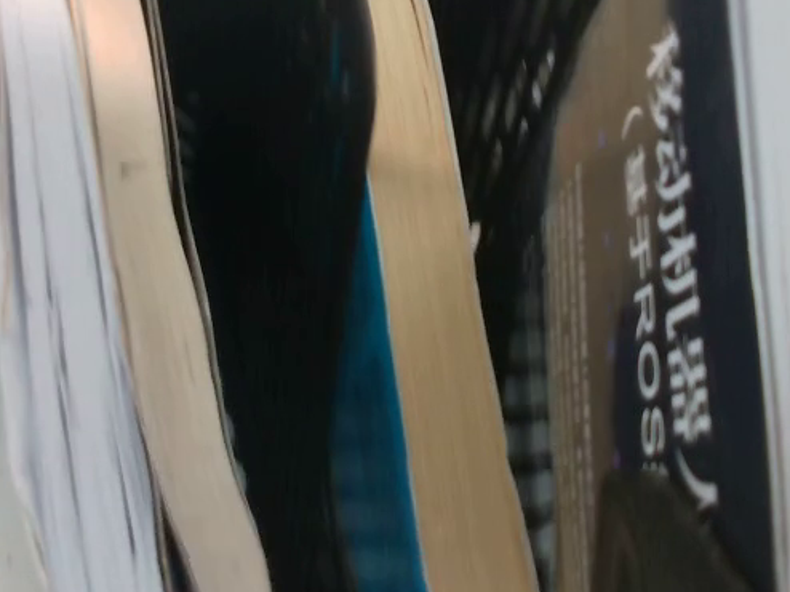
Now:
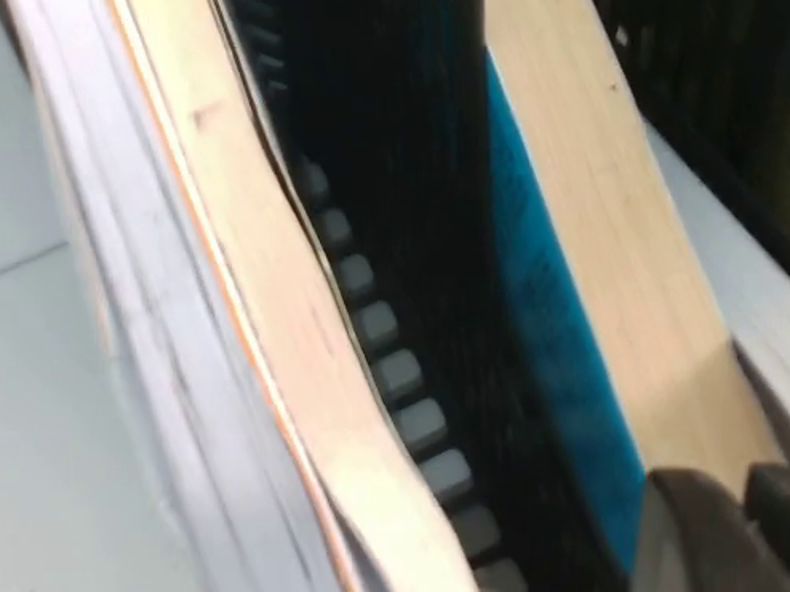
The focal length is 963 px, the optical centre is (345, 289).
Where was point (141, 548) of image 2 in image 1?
out of view
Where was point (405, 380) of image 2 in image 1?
hidden
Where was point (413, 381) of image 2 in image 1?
hidden
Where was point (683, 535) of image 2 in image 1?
on the gripper
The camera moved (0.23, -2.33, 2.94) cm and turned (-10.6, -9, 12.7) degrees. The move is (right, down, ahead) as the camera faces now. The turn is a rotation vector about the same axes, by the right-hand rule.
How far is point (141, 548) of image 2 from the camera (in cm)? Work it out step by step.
Match in image 1: out of view, so can't triangulate
Depth ≈ 41.8 cm
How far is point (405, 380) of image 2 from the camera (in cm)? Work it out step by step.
Match in image 1: hidden, so can't triangulate
Depth ≈ 42.5 cm
